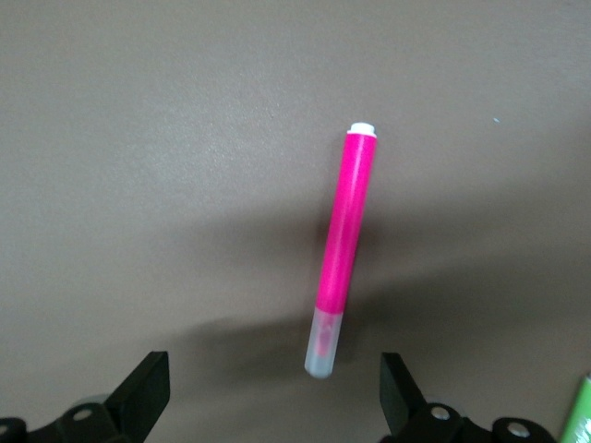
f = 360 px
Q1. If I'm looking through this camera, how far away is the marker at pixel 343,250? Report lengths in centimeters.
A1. I'd estimate 17.5 centimeters.

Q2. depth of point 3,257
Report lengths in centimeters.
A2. It's 18.4 centimeters away.

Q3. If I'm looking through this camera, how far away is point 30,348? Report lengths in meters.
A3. 0.191 meters, roughly.

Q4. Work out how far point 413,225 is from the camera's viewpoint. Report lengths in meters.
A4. Roughly 0.186 meters from the viewpoint.

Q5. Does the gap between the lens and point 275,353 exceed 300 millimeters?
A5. No.

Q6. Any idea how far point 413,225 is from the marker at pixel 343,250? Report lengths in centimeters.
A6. My estimate is 4.1 centimeters.

